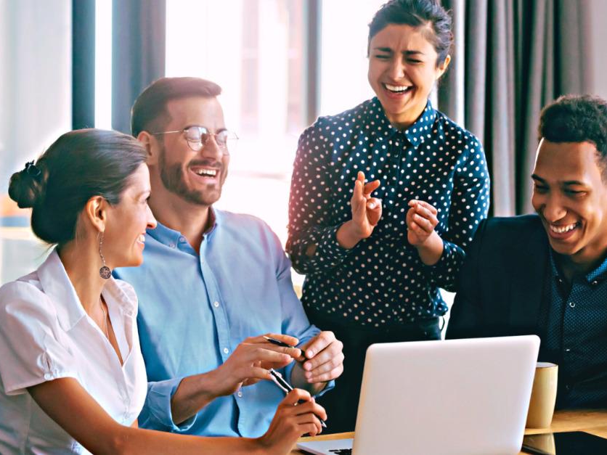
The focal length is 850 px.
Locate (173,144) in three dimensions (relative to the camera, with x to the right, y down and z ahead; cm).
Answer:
(-30, -20, 201)

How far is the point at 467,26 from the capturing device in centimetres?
367

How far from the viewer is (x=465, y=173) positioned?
90.9 inches

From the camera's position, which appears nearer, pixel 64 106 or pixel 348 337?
pixel 348 337

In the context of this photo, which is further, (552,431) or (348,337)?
(348,337)

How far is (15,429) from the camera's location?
4.87ft

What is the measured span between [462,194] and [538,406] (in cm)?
80

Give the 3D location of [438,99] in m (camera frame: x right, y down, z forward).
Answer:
(0.57, -0.55, 3.60)

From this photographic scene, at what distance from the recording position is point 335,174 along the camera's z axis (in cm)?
232

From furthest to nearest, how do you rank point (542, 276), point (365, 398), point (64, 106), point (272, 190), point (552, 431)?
1. point (272, 190)
2. point (64, 106)
3. point (542, 276)
4. point (552, 431)
5. point (365, 398)

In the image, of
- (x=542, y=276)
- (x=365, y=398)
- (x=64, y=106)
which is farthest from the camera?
(x=64, y=106)

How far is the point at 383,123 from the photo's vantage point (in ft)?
7.69

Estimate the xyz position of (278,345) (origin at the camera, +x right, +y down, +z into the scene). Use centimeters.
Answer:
(-5, 23, 167)

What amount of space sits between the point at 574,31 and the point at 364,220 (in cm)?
216

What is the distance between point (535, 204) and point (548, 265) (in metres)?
0.15

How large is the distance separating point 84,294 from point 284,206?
79.8 inches

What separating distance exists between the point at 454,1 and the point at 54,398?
2.68 meters

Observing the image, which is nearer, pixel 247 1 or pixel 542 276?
pixel 542 276

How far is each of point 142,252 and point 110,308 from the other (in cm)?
21

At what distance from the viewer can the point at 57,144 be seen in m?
1.61

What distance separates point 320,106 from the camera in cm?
357

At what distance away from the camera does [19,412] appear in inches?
58.4

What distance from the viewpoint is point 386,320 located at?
2.32 meters
